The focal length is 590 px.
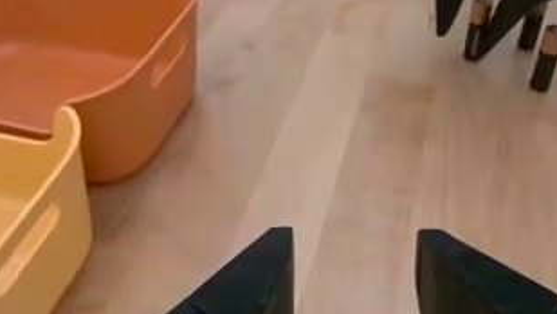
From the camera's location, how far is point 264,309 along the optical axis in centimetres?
7.1

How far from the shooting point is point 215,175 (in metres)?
0.364

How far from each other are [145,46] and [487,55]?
25.8 centimetres

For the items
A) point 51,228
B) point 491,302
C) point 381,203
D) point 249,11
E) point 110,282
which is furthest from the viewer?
point 249,11

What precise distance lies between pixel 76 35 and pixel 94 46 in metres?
0.015

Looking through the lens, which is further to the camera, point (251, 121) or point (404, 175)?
point (251, 121)

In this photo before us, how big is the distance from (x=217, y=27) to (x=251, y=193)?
188mm

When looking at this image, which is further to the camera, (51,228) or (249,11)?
(249,11)

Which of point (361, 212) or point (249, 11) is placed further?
point (249, 11)

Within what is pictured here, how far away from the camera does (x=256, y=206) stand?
0.344 metres

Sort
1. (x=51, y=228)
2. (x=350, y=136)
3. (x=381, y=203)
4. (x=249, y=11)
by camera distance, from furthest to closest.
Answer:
(x=249, y=11)
(x=350, y=136)
(x=381, y=203)
(x=51, y=228)

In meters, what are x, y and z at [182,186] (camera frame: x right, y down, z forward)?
(-0.057, 0.018, 0.358)

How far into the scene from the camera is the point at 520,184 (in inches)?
13.55

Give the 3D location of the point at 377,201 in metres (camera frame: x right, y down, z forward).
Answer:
(0.059, 0.026, 0.341)

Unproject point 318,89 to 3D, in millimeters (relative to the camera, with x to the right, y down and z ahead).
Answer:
(29, -49, 420)

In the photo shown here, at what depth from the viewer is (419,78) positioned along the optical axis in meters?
0.424

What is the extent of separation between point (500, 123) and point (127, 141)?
0.240 meters

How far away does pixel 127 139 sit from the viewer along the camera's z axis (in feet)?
1.123

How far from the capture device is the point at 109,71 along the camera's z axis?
0.442 m

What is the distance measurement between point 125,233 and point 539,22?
0.334 metres

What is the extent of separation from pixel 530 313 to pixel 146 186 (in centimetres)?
31.0

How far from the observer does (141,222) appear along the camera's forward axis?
340 millimetres

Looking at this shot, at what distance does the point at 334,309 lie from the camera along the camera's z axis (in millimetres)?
293
